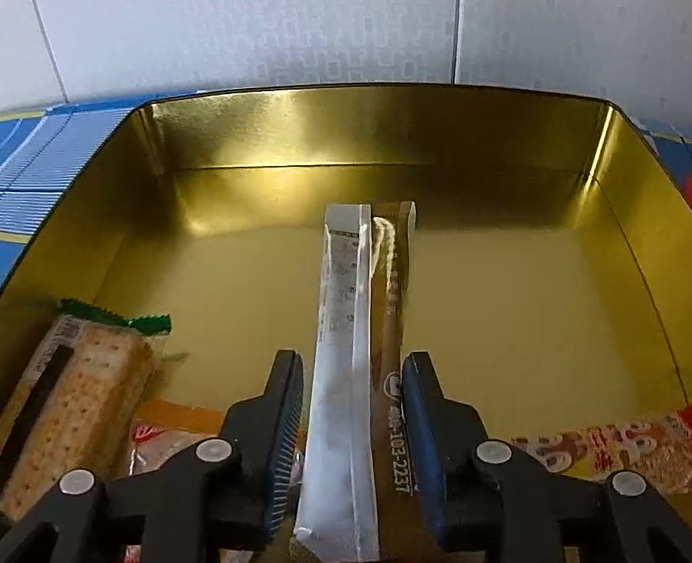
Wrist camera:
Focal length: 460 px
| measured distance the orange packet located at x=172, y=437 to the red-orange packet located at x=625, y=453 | 15 centimeters. |
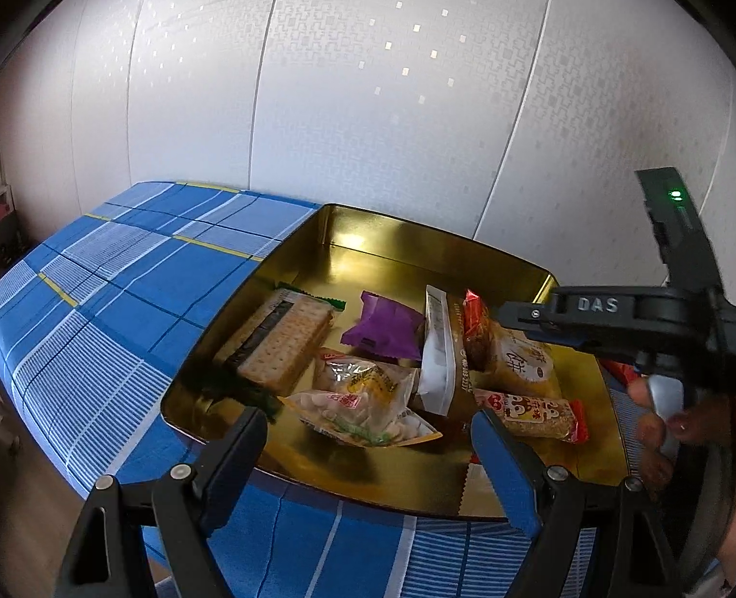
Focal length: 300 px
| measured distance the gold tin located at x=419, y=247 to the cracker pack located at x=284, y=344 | 21 centimeters. |
